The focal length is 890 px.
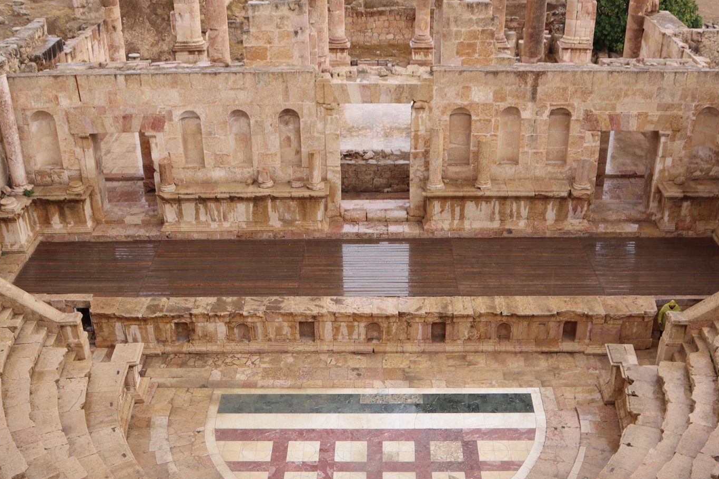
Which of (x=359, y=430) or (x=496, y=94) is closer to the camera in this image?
(x=359, y=430)

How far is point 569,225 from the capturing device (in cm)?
1924

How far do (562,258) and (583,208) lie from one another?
1.69 metres

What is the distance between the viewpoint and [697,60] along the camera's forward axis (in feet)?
67.6

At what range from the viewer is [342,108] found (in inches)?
765

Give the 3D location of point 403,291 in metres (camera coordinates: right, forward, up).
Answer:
(0.85, 17.03, -1.00)

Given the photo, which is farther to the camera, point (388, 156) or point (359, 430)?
point (388, 156)

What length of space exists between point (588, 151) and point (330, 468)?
30.4 ft

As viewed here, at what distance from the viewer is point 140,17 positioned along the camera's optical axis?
117ft

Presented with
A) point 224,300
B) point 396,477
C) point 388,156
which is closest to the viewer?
point 396,477

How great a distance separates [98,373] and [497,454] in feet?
22.1

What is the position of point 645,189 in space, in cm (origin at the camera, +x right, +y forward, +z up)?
(646, 2022, 111)

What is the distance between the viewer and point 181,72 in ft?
60.2

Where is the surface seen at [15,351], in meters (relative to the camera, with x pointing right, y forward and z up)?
(-5.56, 14.39, -1.83)

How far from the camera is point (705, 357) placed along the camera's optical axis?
14542 millimetres

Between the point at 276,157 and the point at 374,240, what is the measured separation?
8.88 feet

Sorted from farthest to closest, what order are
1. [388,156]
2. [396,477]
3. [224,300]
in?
[388,156] > [224,300] > [396,477]

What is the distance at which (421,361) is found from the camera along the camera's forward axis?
16.3 meters

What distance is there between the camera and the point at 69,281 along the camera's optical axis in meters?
17.5

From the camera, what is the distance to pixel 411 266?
58.7ft

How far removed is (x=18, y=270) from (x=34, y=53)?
536 cm

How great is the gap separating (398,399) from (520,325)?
2839mm

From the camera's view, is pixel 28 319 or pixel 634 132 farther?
pixel 634 132
